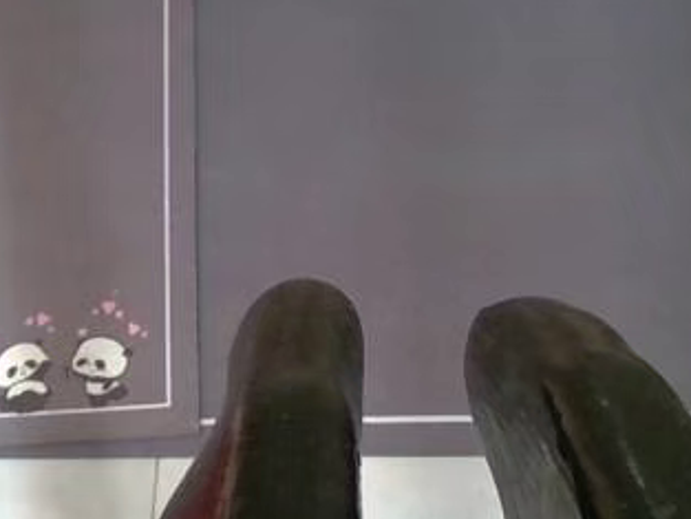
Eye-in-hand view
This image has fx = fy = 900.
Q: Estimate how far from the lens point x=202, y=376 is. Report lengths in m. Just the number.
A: 0.685
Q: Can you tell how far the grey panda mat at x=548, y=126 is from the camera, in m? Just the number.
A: 0.682
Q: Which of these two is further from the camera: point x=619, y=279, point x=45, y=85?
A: point x=45, y=85
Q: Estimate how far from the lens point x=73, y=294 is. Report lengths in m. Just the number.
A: 0.715
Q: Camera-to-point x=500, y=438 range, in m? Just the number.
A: 0.090
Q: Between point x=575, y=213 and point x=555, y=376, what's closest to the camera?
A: point x=555, y=376
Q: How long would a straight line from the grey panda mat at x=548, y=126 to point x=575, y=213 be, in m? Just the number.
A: 0.070
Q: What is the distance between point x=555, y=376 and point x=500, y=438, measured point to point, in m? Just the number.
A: 0.017
